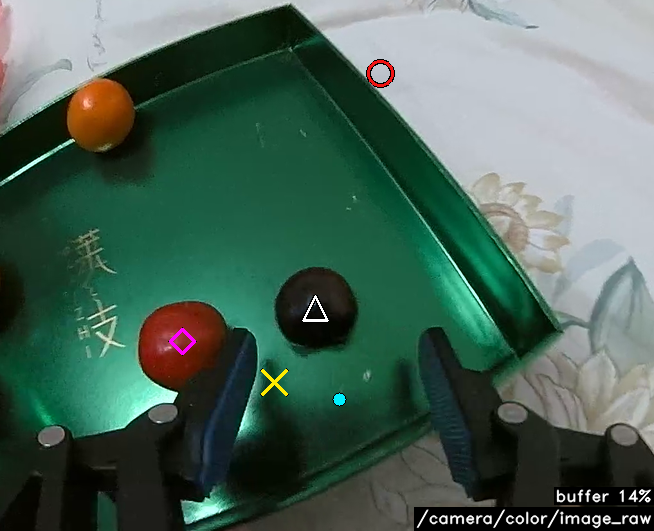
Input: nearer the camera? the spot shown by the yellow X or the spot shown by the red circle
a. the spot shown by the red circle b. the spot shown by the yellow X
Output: b. the spot shown by the yellow X
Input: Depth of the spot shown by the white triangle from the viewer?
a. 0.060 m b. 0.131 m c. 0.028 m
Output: b. 0.131 m
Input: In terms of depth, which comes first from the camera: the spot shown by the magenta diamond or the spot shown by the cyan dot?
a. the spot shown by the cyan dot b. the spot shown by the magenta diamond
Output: b. the spot shown by the magenta diamond
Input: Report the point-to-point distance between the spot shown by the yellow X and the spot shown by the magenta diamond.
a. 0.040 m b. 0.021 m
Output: a. 0.040 m
